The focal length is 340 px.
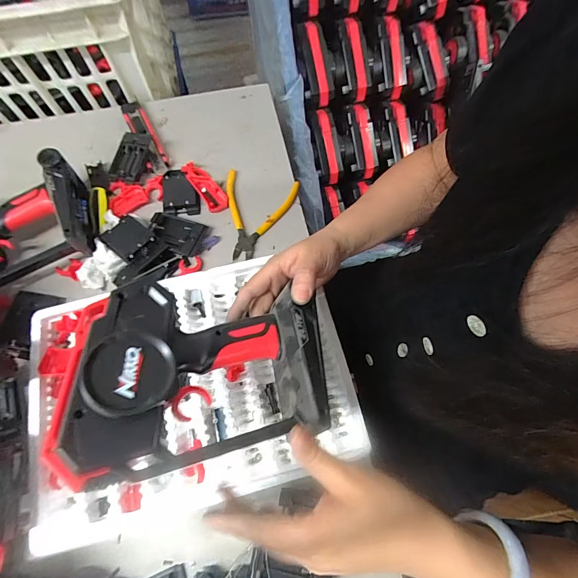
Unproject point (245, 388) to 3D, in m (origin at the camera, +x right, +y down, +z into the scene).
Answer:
(-0.052, 0.119, 0.399)

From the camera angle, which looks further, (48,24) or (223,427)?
(48,24)

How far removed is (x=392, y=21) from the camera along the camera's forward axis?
642 mm

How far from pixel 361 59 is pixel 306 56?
0.114 metres

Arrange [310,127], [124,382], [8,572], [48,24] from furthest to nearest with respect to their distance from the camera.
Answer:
[310,127] > [48,24] > [8,572] > [124,382]

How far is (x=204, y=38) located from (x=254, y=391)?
1.892 metres

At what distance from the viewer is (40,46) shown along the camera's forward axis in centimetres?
47.1

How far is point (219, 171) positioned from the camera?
20.99 inches

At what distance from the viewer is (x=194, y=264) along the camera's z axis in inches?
18.33

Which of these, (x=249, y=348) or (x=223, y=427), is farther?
(x=223, y=427)

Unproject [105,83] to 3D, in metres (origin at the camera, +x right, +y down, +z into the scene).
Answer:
(-0.296, -0.332, 0.540)

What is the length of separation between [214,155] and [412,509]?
0.522m

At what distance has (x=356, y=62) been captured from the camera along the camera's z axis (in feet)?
2.117

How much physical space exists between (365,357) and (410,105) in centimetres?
53.9

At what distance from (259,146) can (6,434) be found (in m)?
0.514

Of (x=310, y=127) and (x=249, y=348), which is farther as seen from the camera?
(x=310, y=127)

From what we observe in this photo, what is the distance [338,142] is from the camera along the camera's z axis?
683 mm

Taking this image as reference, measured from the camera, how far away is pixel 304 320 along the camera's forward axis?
0.981ft

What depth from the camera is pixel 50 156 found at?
1.436 feet

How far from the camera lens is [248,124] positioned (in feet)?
1.841

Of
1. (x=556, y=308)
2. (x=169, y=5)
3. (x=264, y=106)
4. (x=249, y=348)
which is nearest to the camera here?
(x=556, y=308)

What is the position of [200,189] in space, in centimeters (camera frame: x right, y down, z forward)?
(-13.1, -14.7, 49.5)

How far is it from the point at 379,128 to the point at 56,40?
1.843 feet
